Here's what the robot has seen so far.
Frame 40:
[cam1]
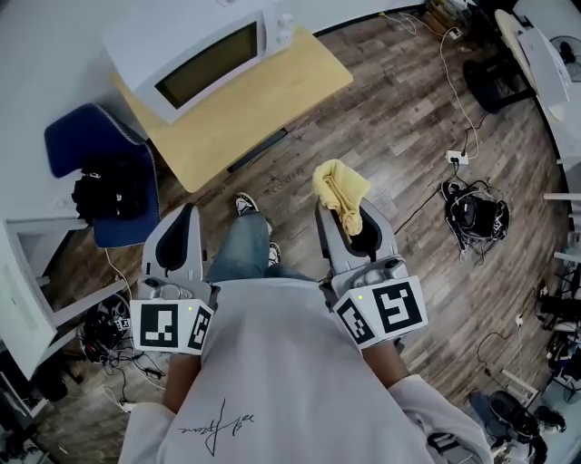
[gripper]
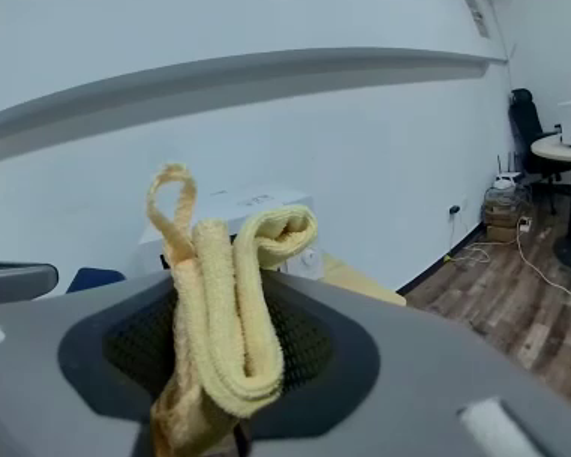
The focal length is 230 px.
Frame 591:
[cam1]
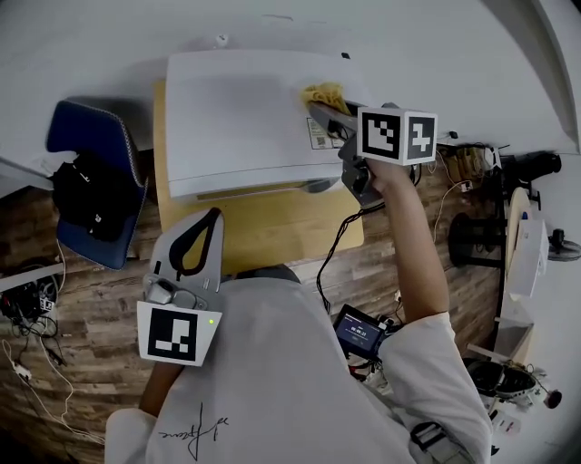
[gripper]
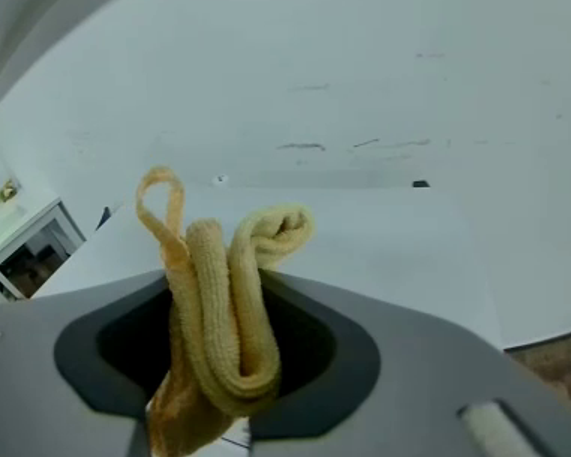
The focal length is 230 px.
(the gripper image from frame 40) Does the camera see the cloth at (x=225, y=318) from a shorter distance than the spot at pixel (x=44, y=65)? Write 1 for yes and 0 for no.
1
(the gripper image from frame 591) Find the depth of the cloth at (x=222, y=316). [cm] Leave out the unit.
8.5
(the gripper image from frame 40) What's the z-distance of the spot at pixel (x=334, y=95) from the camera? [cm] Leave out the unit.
100.6
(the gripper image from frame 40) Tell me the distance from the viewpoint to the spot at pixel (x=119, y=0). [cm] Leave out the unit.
38.6
